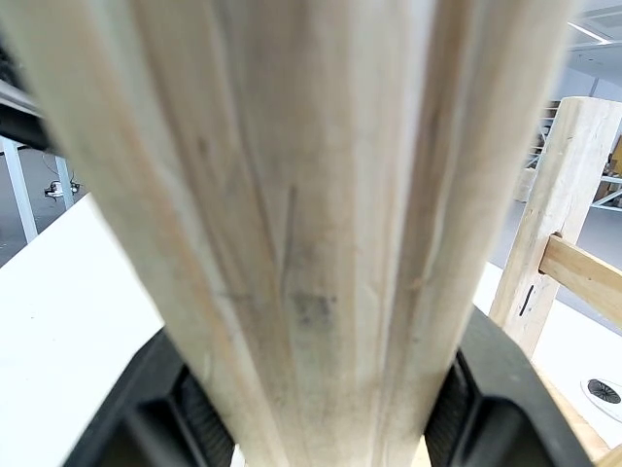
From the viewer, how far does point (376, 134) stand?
36 mm

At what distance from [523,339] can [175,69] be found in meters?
0.28

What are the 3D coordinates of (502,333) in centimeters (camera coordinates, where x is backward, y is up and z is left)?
(-6.4, -1.8, -3.9)

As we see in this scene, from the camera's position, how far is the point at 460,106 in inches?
1.42

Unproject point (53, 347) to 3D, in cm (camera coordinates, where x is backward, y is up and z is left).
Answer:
(-25.2, -8.5, 23.1)

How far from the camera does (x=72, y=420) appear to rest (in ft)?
0.65

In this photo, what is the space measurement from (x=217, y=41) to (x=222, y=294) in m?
0.03

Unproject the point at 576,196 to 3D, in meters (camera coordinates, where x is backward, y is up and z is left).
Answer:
(-0.202, 0.036, -0.174)

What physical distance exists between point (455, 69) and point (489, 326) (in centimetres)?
5.4

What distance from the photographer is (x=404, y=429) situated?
6.5 cm

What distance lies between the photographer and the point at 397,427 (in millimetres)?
65

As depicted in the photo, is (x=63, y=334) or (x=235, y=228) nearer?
(x=235, y=228)

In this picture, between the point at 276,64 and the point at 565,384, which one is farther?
the point at 565,384

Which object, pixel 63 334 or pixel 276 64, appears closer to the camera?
pixel 276 64

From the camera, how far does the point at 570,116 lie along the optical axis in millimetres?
179

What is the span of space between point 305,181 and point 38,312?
0.38m

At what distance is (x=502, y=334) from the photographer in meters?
0.06

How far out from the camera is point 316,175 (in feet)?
0.12

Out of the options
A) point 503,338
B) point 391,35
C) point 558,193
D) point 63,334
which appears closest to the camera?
point 391,35

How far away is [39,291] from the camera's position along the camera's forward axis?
31.8 centimetres

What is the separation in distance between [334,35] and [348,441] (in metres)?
0.07

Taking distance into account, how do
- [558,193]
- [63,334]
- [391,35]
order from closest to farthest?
[391,35] → [558,193] → [63,334]
